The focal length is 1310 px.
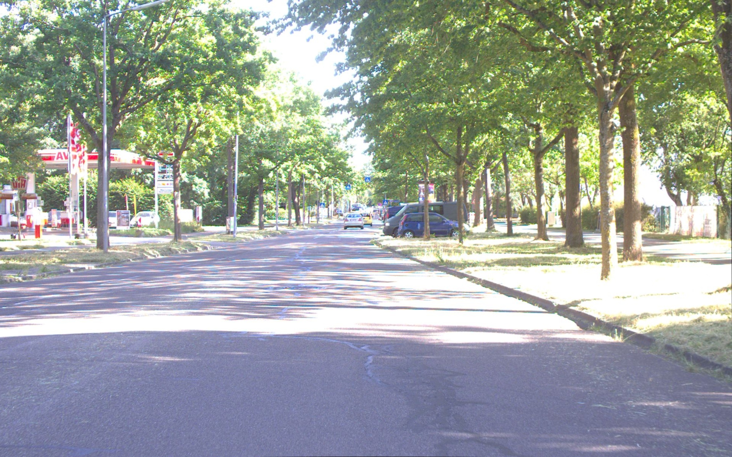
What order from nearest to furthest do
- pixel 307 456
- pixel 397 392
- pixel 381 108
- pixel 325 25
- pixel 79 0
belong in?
pixel 307 456
pixel 397 392
pixel 325 25
pixel 79 0
pixel 381 108

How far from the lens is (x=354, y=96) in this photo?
170ft

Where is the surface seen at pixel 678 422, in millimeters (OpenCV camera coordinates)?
(2328, 1459, 9650)

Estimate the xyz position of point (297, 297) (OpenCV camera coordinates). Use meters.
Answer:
(-1.14, 1.26, 22.56)

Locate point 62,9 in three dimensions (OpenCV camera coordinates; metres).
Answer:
(-10.69, -7.59, 46.42)

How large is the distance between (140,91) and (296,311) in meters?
30.5

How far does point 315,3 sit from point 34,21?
26320mm

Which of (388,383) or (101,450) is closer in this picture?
(101,450)

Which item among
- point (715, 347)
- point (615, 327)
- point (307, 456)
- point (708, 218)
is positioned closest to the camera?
point (307, 456)

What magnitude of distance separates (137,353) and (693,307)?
829 cm

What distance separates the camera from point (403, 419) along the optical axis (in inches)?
376

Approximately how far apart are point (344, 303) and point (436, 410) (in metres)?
11.2

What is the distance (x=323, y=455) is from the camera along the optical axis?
820 centimetres

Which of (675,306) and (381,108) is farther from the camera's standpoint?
(381,108)

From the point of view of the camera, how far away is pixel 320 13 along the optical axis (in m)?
25.1

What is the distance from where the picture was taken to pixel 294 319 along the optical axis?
1798cm

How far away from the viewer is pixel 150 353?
530 inches

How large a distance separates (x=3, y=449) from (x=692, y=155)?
5754cm

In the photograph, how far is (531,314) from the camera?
19771 millimetres

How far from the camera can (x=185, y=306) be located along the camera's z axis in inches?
793

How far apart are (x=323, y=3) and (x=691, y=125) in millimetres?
36262

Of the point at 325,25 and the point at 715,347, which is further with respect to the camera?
the point at 325,25

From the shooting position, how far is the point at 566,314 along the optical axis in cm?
1989
